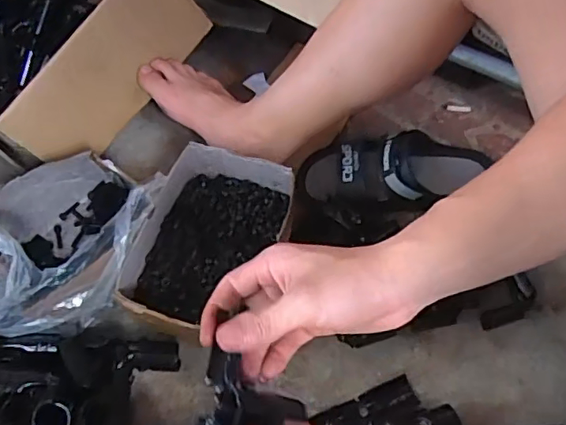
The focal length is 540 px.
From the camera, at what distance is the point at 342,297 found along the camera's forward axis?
1.138 feet

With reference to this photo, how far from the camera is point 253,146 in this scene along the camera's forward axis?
0.64 metres

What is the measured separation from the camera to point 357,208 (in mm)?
678

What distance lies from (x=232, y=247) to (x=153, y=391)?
180mm

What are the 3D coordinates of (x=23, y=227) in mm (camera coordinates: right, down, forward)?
(-338, 20, 684)

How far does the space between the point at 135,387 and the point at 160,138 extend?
0.35 m

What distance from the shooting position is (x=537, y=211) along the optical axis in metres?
0.35

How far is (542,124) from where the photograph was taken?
14.22 inches

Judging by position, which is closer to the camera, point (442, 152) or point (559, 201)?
point (559, 201)

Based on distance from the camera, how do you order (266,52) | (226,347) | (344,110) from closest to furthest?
(226,347) → (344,110) → (266,52)

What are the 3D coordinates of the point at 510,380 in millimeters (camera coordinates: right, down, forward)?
(242, 177, 606)

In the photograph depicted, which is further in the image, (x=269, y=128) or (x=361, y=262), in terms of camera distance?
(x=269, y=128)

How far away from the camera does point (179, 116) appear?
693 millimetres

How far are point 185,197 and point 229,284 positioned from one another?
298mm

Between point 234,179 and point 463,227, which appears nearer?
point 463,227

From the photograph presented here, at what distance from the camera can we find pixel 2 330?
21.18 inches

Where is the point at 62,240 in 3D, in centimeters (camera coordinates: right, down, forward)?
(-29.3, 3.7, 70.3)

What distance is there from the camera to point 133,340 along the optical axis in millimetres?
626

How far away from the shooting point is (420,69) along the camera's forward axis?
515 millimetres

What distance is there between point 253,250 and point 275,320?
0.31m

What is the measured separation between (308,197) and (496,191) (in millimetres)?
360

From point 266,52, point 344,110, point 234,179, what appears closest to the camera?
point 344,110

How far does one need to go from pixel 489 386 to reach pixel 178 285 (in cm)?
35.3
